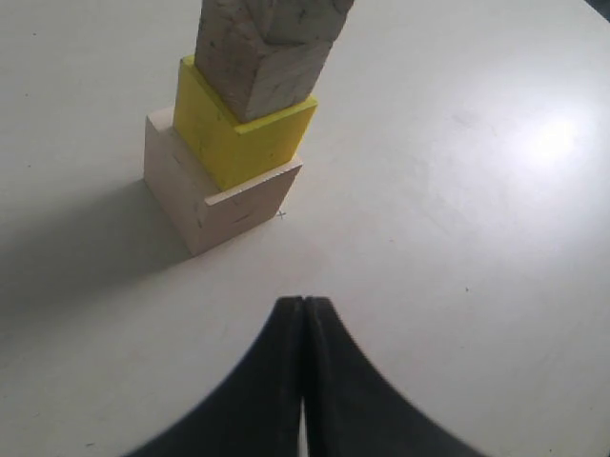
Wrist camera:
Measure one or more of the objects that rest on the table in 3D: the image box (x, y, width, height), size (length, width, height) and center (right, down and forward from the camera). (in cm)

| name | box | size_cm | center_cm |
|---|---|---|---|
| beige wooden block | [144, 108, 158, 147] | [8.2, 7.5, 8.4] | [-6.7, -3.8, 35.1] |

